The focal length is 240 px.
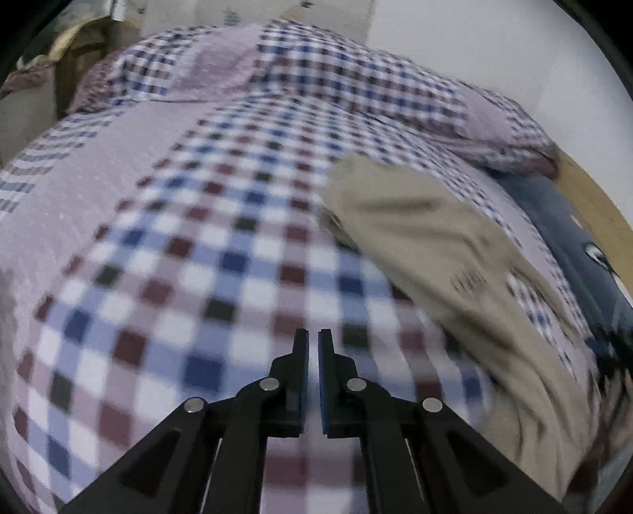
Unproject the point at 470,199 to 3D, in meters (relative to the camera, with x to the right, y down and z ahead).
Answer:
(0.350, -0.165, 0.436)

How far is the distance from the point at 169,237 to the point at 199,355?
96 millimetres

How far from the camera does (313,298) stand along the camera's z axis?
163 mm

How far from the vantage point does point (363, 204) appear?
0.213m

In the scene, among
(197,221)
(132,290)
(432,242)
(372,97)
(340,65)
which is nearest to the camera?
(132,290)

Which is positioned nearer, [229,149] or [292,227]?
[292,227]

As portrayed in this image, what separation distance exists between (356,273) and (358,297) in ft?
0.075

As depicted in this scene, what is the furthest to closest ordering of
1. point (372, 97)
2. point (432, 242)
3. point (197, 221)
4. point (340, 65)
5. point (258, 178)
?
point (372, 97)
point (340, 65)
point (258, 178)
point (432, 242)
point (197, 221)

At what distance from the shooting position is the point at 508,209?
54.4 cm

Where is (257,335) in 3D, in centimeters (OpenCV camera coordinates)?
(-3.0, 3.4, 13.0)

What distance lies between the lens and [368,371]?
135 millimetres

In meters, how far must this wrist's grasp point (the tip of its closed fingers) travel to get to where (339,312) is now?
0.036

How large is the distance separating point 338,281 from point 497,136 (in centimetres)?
86.7

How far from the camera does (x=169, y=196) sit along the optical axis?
0.614 ft

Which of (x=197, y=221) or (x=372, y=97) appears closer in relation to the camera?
(x=197, y=221)

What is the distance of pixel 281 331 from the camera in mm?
137

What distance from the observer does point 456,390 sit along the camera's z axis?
0.446 ft

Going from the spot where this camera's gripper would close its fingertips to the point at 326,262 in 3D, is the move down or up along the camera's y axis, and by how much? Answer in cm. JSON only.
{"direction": "up", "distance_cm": 4.3}

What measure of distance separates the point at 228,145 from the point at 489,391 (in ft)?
1.270

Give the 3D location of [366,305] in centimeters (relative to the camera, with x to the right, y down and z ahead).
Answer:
(3.9, 2.2, 17.1)

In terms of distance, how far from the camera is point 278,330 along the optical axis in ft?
0.451

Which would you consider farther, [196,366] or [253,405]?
[196,366]

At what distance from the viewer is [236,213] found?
7.72 inches

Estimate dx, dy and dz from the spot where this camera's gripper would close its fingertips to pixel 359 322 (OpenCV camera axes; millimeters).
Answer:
(32, -2, 29)

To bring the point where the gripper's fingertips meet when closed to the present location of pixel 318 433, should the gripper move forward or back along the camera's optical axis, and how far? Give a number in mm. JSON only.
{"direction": "back", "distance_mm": 30}

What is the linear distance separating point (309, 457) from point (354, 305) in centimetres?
10.5

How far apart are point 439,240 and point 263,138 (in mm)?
272
